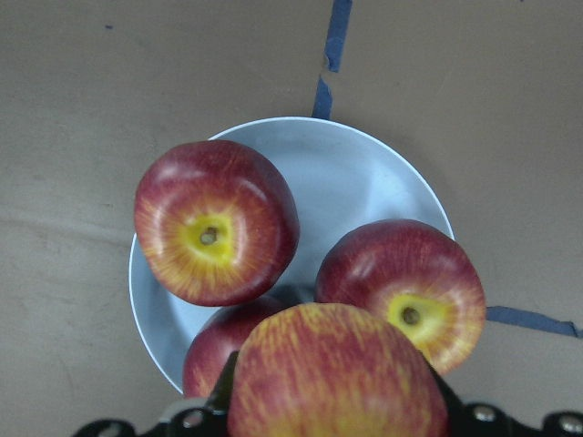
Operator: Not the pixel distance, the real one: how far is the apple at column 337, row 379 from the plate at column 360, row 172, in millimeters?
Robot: About 148 millimeters.
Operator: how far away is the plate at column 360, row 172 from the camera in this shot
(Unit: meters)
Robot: About 0.23 meters.
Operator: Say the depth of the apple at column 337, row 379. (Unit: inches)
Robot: About 4 inches.
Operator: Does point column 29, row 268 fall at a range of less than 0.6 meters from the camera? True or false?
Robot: True.
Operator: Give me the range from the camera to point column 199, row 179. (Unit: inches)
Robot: About 7 inches.
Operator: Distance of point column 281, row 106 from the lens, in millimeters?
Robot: About 237 millimeters.
